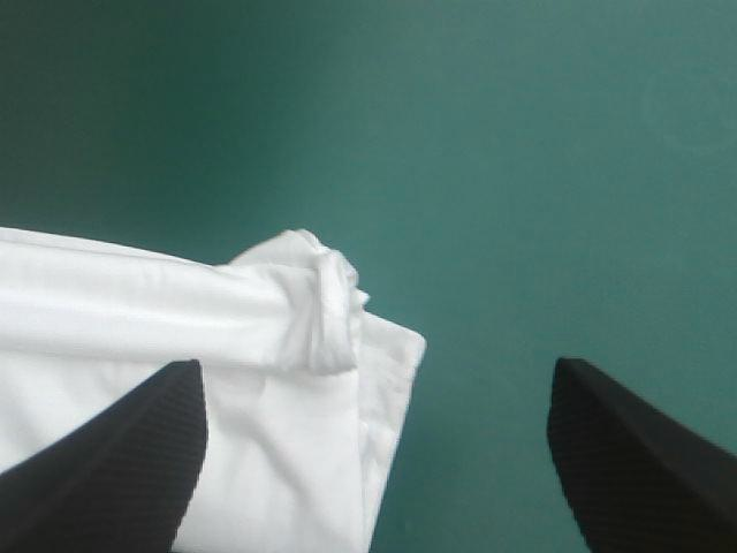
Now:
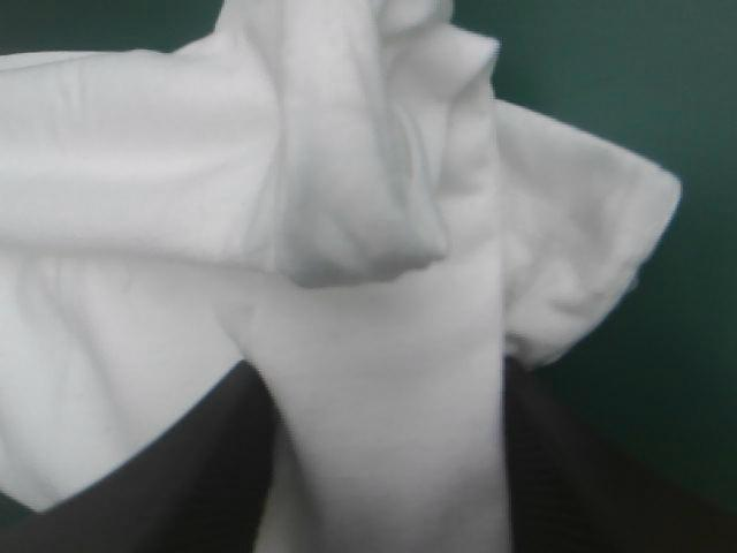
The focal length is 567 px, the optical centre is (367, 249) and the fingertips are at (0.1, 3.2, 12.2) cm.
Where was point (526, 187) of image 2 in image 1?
[370, 344]
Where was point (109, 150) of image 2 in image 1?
[182, 312]
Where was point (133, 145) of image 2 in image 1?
[195, 311]
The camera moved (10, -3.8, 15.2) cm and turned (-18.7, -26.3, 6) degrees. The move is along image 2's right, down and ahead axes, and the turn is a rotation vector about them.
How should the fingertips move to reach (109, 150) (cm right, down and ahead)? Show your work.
Match in image 1: (182, 312)
Lens distortion: small
Corrected for the turn = (182, 312) rotated by (18.7, 26.3, -6) degrees = (448, 128)
Shift in x = 448 - 109 = 339 px
Pixels from centre = 448 - 367 = 81 px
Depth = (focal length × move right - pixels from centre × move ahead) / shift = (567 × 10 - 81 × 15.2) / 339 = (5670 - 1231.2) / 339 = 4438.8 / 339 = 13.1 cm
Right of the camera = (x - centre x) × depth / focal length = (109 - 367) × 13.1 / 567 = -6.0 cm
Down from the camera = (y - centre y) × depth / focal length = (150 - 249) × 13.1 / 567 = -2.3 cm
Offset = (right, down, depth) - fingertips = (-6.0, -2.3, 13.1) - (0.1, 3.2, 12.2) = (-6.1, -5.5, 0.9) cm
Between the fingers? no
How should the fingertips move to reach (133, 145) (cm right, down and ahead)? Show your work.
Match in image 1: (195, 311)
Lens distortion: small
Corrected for the turn = (195, 311) rotated by (18.7, 26.3, -6) degrees = (460, 125)
Shift in x = 460 - 133 = 327 px
Pixels from centre = 460 - 367 = 93 px
Depth = (focal length × move right - pixels from centre × move ahead) / shift = (567 × 10 - 93 × 15.2) / 327 = (5670 - 1413.6) / 327 = 4256.4 / 327 = 13.0 cm
Right of the camera = (x - centre x) × depth / focal length = (133 - 367) × 13.0 / 567 = -5.4 cm
Down from the camera = (y - centre y) × depth / focal length = (145 - 249) × 13.0 / 567 = -2.4 cm
Offset = (right, down, depth) - fingertips = (-5.4, -2.4, 13.0) - (0.1, 3.2, 12.2) = (-5.5, -5.6, 0.8) cm
Between the fingers? no
